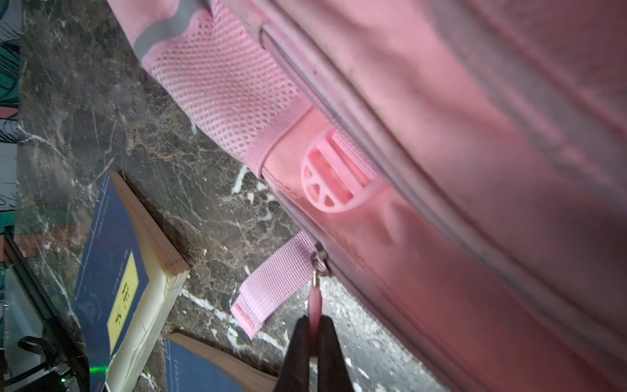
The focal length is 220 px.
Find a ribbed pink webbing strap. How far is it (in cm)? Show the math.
Pixel: (286, 271)
Endpoints: (259, 267), (289, 297)
Span in pixels = √((289 - 259)² + (297 - 267)²) = 42 px
Physical span ≈ 2.5 cm
Depth = focal length · physical span / span in pixels = 220 · 2.5 / 42 = 13.1 cm
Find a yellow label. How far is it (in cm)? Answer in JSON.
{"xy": [129, 283], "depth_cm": 18.1}
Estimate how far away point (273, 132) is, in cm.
11.4
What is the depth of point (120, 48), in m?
0.199
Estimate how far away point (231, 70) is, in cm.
11.9
